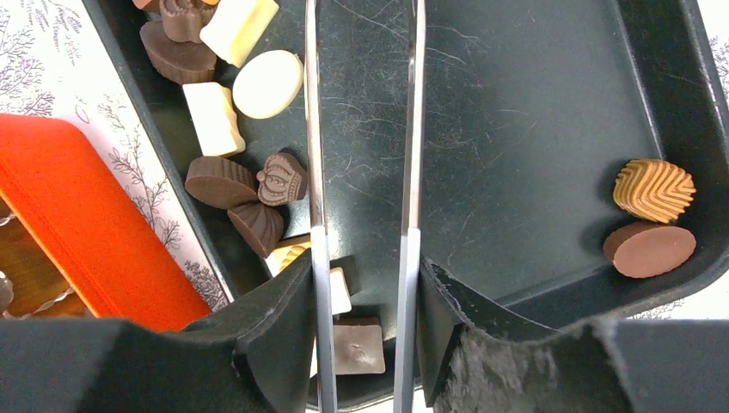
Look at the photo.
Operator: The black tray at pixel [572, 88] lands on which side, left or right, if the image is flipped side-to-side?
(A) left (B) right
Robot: (A)
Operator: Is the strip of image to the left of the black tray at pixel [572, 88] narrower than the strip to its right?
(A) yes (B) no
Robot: (B)
